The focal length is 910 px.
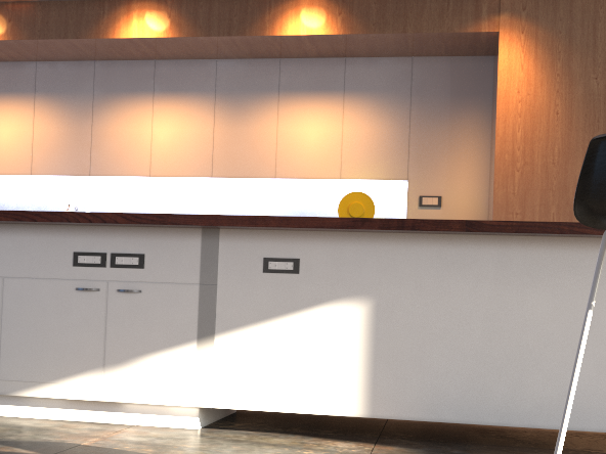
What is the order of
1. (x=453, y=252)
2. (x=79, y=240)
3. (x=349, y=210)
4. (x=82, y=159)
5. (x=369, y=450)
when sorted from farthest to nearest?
(x=82, y=159)
(x=349, y=210)
(x=79, y=240)
(x=453, y=252)
(x=369, y=450)

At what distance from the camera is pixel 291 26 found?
6302 mm

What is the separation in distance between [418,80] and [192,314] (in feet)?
10.8

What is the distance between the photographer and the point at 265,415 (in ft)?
15.4

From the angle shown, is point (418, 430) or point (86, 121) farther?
point (86, 121)

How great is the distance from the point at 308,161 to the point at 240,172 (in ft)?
1.71

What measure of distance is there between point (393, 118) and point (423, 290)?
118 inches

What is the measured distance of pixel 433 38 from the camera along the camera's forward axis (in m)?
6.27

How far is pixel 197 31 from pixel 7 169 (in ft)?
6.40

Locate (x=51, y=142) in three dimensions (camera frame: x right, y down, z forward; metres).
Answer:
(-1.96, -0.66, 7.06)

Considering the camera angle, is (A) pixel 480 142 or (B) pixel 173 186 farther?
(B) pixel 173 186

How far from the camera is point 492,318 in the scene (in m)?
3.85

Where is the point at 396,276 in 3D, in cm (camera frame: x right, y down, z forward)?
(40, 22, 392)

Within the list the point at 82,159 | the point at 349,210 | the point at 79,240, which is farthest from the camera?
the point at 82,159

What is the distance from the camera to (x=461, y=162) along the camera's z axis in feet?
21.6

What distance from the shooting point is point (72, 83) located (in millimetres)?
7086

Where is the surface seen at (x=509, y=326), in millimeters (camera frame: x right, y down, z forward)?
(867, 421, 3832)

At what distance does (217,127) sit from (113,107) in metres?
0.85

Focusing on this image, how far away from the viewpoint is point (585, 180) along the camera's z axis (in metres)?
1.38

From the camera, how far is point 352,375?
3.91 metres

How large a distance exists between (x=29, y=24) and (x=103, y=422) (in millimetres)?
3592

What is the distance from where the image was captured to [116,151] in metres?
6.98

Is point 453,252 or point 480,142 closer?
point 453,252
